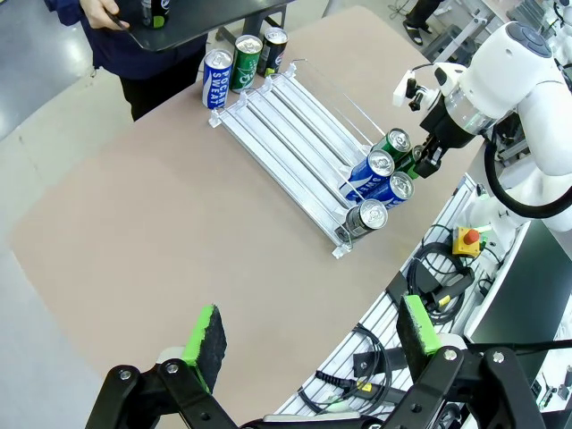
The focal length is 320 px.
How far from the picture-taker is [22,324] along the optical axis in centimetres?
109.7

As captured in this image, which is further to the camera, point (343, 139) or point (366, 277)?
point (343, 139)

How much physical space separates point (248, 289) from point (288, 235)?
0.13 metres

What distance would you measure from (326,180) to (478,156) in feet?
6.69

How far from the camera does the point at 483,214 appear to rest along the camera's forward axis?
33.41 inches

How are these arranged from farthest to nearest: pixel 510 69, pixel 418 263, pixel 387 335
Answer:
pixel 418 263 > pixel 387 335 > pixel 510 69

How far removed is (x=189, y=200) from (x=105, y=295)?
0.765 feet

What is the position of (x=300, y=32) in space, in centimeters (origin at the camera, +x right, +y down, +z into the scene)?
(4.3, -49.9, 77.0)

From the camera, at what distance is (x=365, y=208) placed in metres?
0.53

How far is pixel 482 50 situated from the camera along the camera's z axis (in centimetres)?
32.1

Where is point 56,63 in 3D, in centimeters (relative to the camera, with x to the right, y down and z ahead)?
(-140.7, -96.1, 147.4)

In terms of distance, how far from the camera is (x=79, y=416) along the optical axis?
1060 millimetres

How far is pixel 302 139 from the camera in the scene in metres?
0.67

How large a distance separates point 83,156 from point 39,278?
1.16 metres

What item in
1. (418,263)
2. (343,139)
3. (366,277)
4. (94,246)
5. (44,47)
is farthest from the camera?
(44,47)

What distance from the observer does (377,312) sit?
2.514 ft

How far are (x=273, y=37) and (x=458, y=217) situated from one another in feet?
2.46

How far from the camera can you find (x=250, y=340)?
542mm

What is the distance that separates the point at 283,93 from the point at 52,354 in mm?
1448

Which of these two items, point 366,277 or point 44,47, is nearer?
point 366,277

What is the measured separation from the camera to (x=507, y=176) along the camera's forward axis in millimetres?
1918

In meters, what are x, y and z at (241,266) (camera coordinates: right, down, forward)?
(-0.077, 0.086, 0.573)

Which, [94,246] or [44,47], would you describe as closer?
[94,246]
